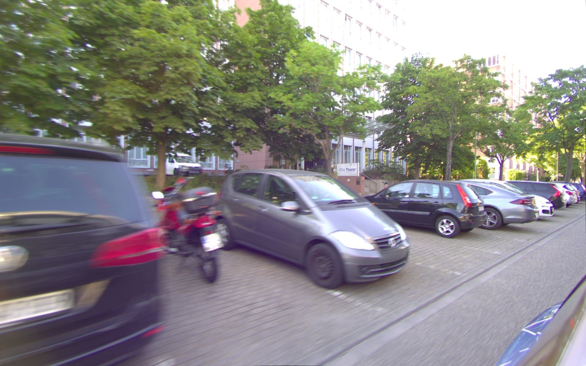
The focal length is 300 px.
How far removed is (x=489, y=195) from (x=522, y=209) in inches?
35.9

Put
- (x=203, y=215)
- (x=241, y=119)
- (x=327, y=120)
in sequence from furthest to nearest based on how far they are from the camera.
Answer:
(x=327, y=120) → (x=241, y=119) → (x=203, y=215)

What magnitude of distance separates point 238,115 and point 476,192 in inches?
385

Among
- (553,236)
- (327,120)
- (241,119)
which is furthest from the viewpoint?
(327,120)

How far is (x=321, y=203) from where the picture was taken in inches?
174

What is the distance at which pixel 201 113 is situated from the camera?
11.6 meters

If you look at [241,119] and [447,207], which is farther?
[241,119]

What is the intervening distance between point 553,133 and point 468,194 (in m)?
26.3

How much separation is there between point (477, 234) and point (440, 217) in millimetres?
1304

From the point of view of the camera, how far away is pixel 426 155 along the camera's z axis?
28810mm

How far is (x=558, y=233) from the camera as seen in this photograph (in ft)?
29.2

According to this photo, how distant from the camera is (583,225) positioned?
10.6 meters

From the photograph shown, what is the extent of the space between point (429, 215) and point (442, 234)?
567mm

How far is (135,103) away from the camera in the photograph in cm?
1018

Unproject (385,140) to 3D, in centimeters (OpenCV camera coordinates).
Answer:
(844, -332, 2647)

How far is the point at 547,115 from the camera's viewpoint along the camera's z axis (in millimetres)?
30088

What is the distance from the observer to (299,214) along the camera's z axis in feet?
14.9

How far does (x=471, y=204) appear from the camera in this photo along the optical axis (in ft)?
25.2

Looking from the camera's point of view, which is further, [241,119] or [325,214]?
[241,119]

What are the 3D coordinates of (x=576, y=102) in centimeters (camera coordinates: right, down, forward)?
(2311, -595, 2438)

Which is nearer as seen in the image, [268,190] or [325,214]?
[325,214]

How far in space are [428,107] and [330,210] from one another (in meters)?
22.3

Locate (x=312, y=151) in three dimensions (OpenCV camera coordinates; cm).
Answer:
(144, -162, 1822)
